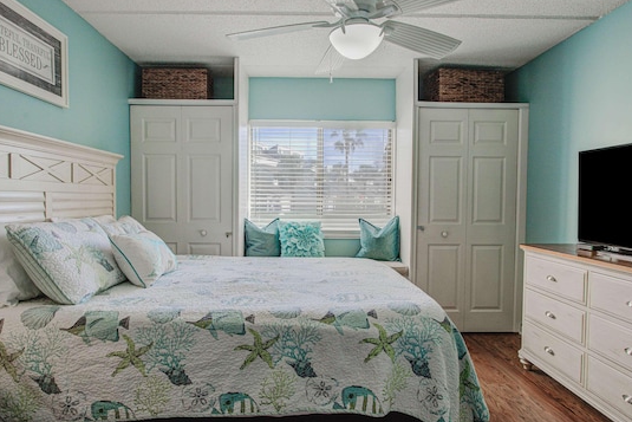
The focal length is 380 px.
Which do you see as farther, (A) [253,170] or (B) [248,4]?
(A) [253,170]

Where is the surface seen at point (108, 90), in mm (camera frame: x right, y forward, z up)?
(-1669, 3044, 966)

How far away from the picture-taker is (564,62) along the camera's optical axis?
3104 millimetres

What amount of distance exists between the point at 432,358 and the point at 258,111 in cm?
309

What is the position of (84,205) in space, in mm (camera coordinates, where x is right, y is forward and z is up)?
(-1572, 2565, 39)

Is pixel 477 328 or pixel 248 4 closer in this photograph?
pixel 248 4

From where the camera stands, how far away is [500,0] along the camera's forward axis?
2.43m

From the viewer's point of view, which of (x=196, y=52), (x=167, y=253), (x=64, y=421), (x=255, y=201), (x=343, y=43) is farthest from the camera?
(x=255, y=201)

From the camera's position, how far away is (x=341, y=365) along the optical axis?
156 cm

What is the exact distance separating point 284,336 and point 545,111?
3040 millimetres

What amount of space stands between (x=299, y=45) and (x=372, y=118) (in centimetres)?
123

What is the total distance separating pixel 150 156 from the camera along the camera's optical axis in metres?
3.43

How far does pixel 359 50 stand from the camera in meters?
1.80

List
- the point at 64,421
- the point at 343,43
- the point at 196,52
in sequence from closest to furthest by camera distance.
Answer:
1. the point at 64,421
2. the point at 343,43
3. the point at 196,52

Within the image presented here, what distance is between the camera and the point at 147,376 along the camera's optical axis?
149 cm

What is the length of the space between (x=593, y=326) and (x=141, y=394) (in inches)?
92.2

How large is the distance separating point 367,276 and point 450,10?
1.82m

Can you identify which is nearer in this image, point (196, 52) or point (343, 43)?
point (343, 43)

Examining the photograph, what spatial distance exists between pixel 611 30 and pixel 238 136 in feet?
9.36

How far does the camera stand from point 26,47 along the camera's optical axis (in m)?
2.10

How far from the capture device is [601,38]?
272cm

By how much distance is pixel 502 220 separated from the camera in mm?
3565

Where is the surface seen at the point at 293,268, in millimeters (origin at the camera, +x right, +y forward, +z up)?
(-154, 2596, -393)
